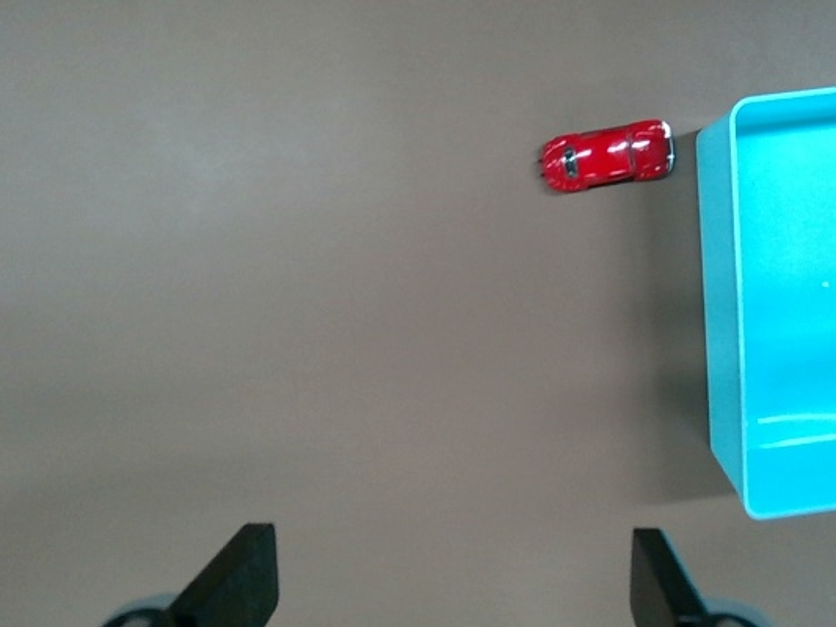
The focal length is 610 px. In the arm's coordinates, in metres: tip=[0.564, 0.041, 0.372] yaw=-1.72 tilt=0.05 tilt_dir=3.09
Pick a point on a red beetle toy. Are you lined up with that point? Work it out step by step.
Red beetle toy: pixel (604, 157)
Spot straight below the gripper: (480, 322)
Error right in the image ~ 0.099 m
Error up in the image ~ 0.132 m
Image right, in the arm's axes = (cos(yaw), sin(yaw)) = (cos(-1.72), sin(-1.72)) = (-0.149, -0.989)
Image up, in the arm's axes = (-sin(yaw), cos(yaw)) = (0.989, -0.149)
Move = error right * image right + error up * image up = 0.099 * (-0.149, -0.989) + 0.132 * (0.989, -0.149) = (0.116, -0.118) m
Target = tip + move = (0.564, 0.041) + (0.116, -0.118) = (0.680, -0.077) m
Length of the move = sqrt(0.116**2 + (-0.118)**2) = 0.165 m
Lined up (within 0.02 m)? 0.165 >= 0.02, so no
